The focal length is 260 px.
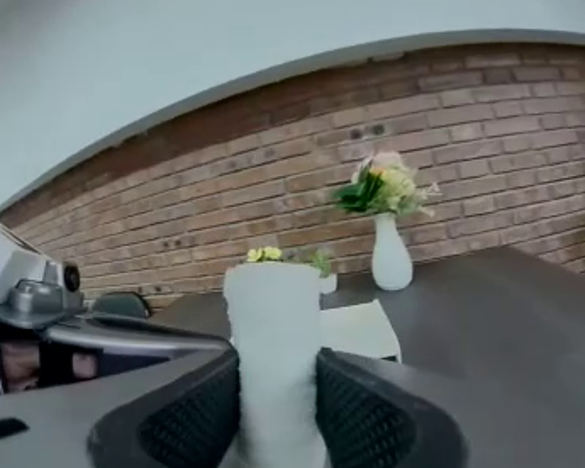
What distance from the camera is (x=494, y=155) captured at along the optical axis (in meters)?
0.682

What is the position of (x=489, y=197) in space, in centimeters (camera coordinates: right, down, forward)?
(63.2, -11.0, 70.7)

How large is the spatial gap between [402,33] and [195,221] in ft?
2.966

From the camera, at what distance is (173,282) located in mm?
968

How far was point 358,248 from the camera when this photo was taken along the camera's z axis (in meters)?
0.811

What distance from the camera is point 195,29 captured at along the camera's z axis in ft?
2.136

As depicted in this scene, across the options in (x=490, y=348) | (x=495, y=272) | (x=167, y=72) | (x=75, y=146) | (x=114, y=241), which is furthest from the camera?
(x=114, y=241)

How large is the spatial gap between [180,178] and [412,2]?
96.1 centimetres

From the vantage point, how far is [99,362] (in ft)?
0.353

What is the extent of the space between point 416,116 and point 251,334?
0.839 metres

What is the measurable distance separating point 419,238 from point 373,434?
800 millimetres

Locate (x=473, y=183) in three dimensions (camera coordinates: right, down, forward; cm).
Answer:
(57.7, -15.2, 71.1)

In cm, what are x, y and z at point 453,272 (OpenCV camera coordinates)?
(44.5, 10.9, 64.6)

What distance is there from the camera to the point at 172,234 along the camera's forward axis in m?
0.935

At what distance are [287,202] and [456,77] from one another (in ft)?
2.292

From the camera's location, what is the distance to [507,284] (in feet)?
1.612

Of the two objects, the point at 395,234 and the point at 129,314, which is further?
the point at 129,314

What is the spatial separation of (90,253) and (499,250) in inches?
65.80

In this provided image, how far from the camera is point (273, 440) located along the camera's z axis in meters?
0.090

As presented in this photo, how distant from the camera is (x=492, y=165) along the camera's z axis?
2.258ft

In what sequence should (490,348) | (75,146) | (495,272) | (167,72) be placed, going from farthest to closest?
1. (75,146)
2. (167,72)
3. (495,272)
4. (490,348)

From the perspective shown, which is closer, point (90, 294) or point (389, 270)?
point (389, 270)
